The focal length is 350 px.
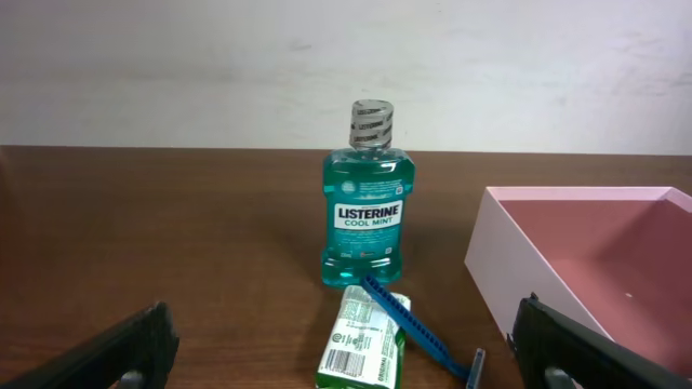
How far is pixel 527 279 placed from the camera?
26.5cm

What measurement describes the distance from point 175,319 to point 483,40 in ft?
1.84

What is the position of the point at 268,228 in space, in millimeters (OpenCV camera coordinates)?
(-92, 39, 415)

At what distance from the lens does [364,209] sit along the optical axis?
28.3 centimetres

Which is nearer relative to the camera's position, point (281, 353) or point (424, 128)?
point (281, 353)

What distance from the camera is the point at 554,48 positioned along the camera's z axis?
0.56 metres

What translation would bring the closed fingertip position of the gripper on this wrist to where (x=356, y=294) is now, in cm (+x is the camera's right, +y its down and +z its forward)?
(0.9, 4.9, 19.6)

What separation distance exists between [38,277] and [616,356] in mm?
440

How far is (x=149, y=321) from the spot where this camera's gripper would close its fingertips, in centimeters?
4.8

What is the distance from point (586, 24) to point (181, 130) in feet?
2.23

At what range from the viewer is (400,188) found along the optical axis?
282 millimetres

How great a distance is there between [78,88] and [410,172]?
22.91 inches

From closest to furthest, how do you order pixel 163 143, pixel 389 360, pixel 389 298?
pixel 389 360
pixel 389 298
pixel 163 143

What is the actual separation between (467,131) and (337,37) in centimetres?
27.8

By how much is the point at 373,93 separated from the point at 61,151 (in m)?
0.54

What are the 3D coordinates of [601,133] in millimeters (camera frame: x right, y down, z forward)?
(469, -114, 640)

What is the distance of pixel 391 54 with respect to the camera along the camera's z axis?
55.4cm

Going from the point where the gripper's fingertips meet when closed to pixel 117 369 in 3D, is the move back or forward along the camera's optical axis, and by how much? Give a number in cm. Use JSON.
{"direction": "back", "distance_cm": 2.4}

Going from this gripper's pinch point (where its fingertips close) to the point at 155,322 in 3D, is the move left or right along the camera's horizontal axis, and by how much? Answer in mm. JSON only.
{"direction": "left", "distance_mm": 46}

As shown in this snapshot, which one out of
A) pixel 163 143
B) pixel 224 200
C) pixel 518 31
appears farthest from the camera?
pixel 163 143

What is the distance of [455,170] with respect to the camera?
57.1cm

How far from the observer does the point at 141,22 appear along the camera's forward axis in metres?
0.52

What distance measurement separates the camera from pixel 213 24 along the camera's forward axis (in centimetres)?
52.3

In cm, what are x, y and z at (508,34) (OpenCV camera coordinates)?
(25.2, -25.2, 54.4)

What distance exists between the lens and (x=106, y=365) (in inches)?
2.70

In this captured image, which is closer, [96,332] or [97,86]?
[96,332]

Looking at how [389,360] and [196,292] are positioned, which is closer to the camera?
[389,360]
